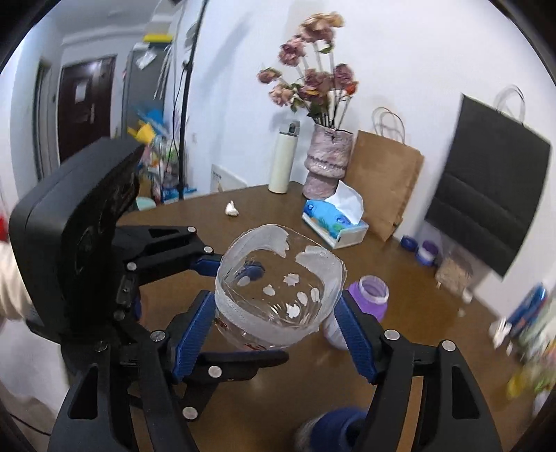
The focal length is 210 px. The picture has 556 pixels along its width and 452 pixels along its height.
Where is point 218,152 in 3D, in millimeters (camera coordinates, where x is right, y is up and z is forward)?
(-349, 519, 1222)

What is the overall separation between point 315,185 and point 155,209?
0.459 metres

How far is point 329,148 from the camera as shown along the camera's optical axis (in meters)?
0.550

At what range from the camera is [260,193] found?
0.639 m

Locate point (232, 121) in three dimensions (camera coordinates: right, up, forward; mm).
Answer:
(-232, 627, 1034)

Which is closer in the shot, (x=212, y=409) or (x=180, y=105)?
(x=212, y=409)

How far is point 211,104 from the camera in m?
1.157

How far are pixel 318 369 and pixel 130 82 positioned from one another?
283.8 centimetres

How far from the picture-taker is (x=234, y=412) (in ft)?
0.545

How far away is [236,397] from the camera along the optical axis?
18.2 cm

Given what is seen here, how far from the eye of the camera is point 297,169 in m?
0.790

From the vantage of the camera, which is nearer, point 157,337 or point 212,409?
point 157,337

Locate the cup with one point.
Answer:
(278,298)

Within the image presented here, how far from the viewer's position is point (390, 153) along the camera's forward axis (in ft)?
1.553

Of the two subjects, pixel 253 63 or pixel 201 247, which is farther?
pixel 253 63

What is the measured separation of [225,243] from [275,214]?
179mm

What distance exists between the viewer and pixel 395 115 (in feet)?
1.504

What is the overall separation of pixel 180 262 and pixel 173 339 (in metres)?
0.080

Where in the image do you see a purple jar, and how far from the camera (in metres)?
[371, 298], 0.212 metres
